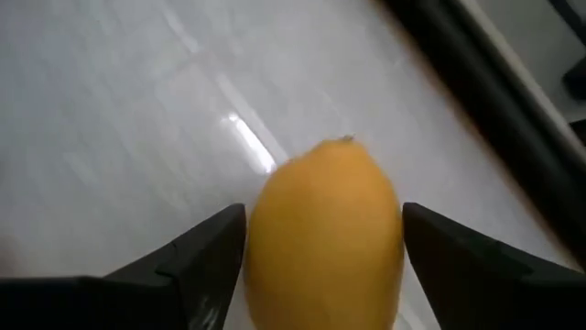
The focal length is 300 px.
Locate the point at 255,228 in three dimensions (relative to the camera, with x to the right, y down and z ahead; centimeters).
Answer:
(-1.3, 2.2, 10.3)

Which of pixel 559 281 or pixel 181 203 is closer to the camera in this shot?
pixel 559 281

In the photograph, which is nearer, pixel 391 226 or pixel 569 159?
pixel 391 226

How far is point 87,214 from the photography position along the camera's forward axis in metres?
0.121

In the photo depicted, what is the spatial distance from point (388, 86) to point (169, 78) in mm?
104

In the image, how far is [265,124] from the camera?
136mm

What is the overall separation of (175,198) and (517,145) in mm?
159

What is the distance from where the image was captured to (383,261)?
0.299 feet

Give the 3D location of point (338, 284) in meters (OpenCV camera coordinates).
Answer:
(0.013, 0.034, 0.087)

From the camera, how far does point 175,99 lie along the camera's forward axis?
13.3cm

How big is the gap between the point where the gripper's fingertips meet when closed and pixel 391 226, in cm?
2.5

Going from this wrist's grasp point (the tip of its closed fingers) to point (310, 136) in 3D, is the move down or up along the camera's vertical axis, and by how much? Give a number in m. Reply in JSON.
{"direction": "up", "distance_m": 0.033}

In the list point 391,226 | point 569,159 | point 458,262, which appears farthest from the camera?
point 569,159

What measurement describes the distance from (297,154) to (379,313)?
0.072 meters

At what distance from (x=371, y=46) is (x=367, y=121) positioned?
0.129 feet

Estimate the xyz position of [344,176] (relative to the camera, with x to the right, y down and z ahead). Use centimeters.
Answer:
(1.7, 0.3, 9.7)

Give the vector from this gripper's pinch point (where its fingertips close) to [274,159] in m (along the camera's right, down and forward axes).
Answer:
(-0.019, -0.022, 0.025)

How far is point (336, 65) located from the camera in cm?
14.4

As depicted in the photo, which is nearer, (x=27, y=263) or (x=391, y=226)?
(x=391, y=226)

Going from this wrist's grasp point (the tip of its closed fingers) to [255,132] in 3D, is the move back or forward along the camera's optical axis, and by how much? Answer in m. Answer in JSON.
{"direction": "forward", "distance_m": 0.026}

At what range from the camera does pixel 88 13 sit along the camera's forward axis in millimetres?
134

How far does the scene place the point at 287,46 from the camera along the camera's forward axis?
143 millimetres

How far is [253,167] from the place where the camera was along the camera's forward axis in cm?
13.2

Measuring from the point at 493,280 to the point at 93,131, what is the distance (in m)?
0.148

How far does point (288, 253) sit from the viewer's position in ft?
0.300

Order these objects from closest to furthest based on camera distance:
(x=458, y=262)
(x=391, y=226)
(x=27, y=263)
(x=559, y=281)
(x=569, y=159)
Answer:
(x=559, y=281)
(x=458, y=262)
(x=391, y=226)
(x=27, y=263)
(x=569, y=159)

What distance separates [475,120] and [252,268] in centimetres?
12.8
